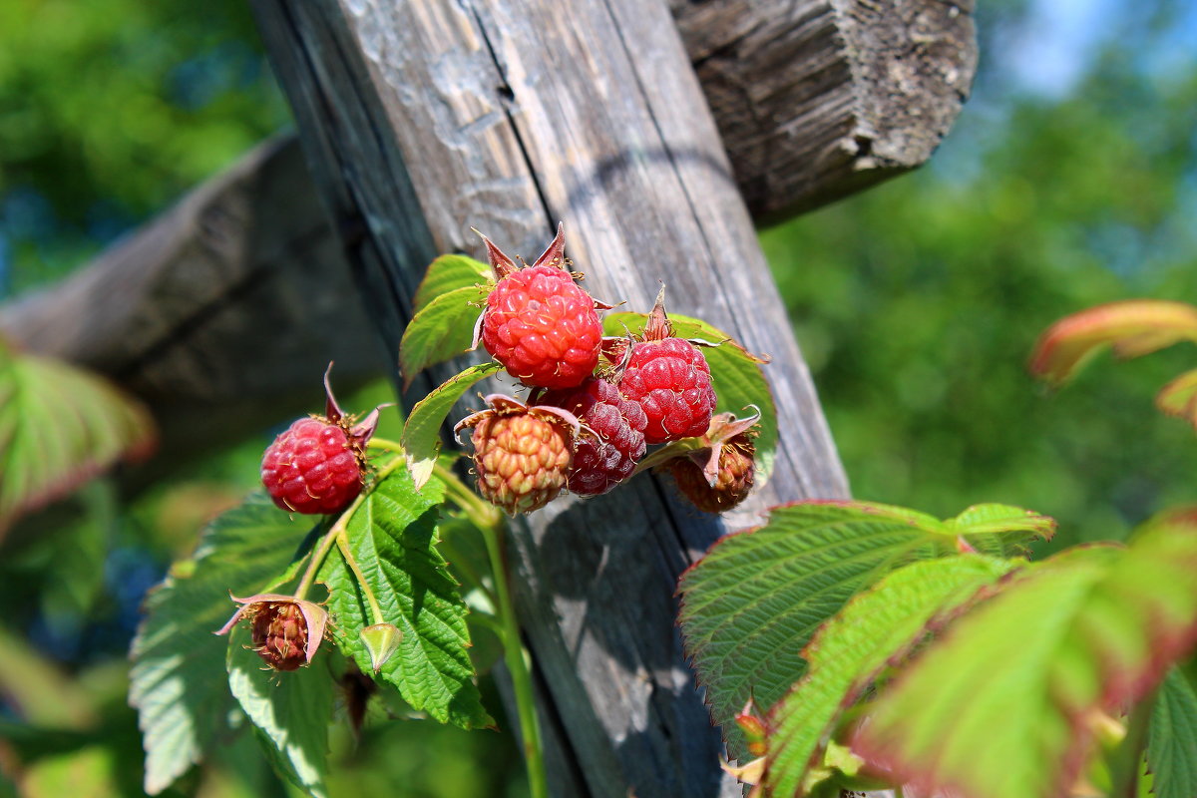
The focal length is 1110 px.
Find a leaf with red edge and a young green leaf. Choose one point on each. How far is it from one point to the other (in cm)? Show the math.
Leaf with red edge: pixel (794, 593), depth ~ 18.0 cm
Young green leaf: pixel (406, 599), depth ~ 18.5 cm
Offset across the image ~ 6.4 cm
Depth offset = 18.5 - 18.0 = 0.5 cm
Distance = sqrt(offset across the image**2 + depth offset**2) = sqrt(6.4**2 + 0.5**2) = 6.4 cm
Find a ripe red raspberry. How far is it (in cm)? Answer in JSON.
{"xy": [541, 321], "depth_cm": 16.2}
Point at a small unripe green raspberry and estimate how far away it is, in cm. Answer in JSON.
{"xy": [521, 452], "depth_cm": 16.1}
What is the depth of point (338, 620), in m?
0.181
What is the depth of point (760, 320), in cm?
23.5
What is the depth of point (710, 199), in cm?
23.7
